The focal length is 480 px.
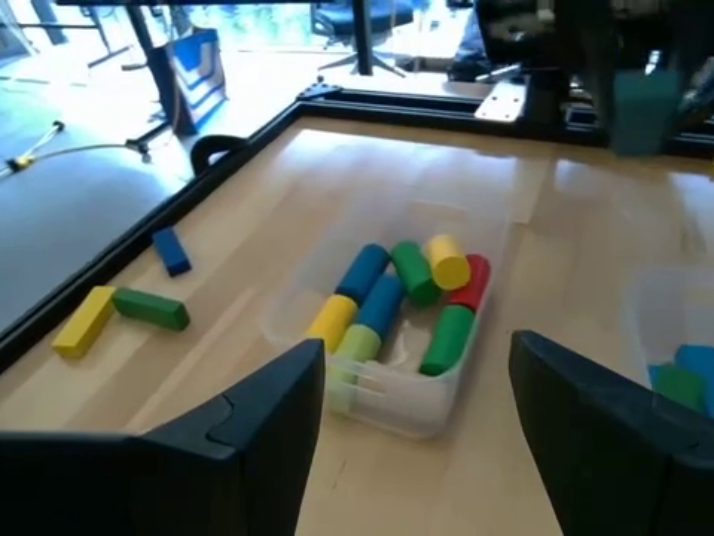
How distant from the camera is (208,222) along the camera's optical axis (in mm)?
567

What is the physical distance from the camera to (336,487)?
0.315 m

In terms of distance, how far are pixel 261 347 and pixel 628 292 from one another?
32.6 centimetres

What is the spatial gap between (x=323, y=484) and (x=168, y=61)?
2.930 m

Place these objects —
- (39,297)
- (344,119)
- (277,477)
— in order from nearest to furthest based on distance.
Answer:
(277,477) < (344,119) < (39,297)

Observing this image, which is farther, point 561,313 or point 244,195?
point 244,195

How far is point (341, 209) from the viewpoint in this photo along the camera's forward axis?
56.3 cm

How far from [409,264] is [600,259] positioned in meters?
0.189

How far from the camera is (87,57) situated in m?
3.732

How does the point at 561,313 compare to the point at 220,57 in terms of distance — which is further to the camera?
the point at 220,57

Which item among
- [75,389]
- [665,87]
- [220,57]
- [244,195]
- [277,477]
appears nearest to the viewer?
[277,477]

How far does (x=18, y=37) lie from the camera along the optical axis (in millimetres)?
3839

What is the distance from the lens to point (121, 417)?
37.3 cm

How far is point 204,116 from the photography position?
3.020 m

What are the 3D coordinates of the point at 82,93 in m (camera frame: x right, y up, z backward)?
(-2.063, 1.313, -3.603)

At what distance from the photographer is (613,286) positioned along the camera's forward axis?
0.429 metres

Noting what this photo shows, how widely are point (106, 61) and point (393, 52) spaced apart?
229.1 centimetres

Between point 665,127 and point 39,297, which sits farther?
point 39,297

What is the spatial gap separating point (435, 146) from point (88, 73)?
4.020 m

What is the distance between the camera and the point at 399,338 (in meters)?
0.401

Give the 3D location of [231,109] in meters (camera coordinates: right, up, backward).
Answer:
(-0.810, 1.019, -3.102)

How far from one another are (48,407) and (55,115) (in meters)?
3.663

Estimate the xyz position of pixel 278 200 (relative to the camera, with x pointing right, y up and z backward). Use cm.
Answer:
(-9.5, 8.3, -59.0)
